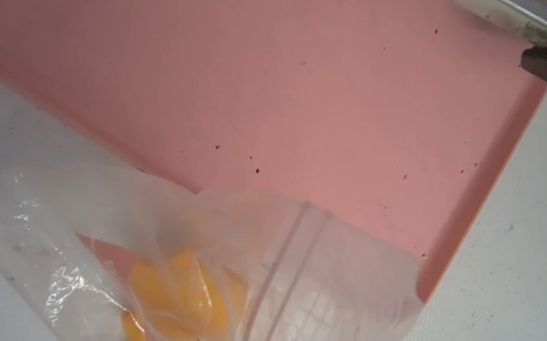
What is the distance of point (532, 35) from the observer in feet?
0.659

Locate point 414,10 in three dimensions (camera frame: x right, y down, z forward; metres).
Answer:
(0.080, -0.083, 0.224)

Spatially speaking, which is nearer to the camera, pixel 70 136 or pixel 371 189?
pixel 70 136

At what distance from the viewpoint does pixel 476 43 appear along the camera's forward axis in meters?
0.247

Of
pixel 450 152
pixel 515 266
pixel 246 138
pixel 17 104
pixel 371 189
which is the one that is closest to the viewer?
pixel 17 104

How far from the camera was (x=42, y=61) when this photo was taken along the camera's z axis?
0.149 m

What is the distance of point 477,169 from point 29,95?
27.1 cm

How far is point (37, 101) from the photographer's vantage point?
15.0 cm

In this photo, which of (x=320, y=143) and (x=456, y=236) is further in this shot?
(x=456, y=236)

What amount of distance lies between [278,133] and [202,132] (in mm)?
42

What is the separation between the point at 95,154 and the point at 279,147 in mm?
93

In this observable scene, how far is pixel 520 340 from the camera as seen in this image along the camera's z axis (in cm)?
31.7

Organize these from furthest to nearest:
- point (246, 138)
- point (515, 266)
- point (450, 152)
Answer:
point (515, 266), point (450, 152), point (246, 138)

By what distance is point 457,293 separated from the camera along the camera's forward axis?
273mm

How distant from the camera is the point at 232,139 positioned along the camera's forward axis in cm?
18.5

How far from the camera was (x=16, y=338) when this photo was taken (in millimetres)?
149

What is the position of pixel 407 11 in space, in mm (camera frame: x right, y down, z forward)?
(75, -82, 222)

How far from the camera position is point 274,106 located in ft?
0.635

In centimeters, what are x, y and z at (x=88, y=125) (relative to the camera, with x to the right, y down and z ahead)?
(-8.3, -1.8, 15.7)

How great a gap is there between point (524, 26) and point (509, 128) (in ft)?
0.292

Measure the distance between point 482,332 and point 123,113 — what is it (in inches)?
12.51

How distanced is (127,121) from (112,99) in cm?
1.1

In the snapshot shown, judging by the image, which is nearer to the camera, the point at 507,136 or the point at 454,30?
the point at 454,30
